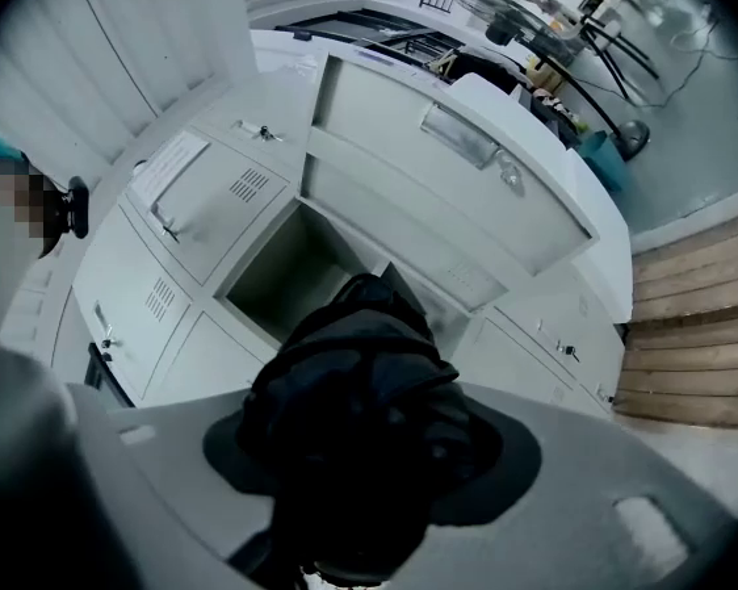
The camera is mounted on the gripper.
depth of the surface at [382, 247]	34.6 cm
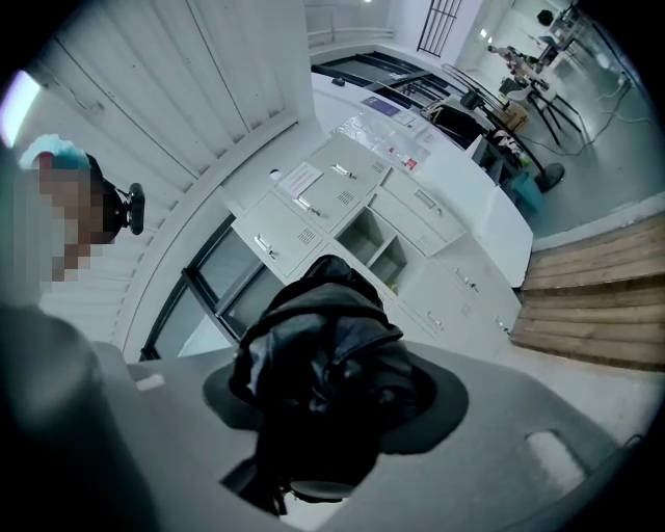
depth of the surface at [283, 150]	133.9 cm
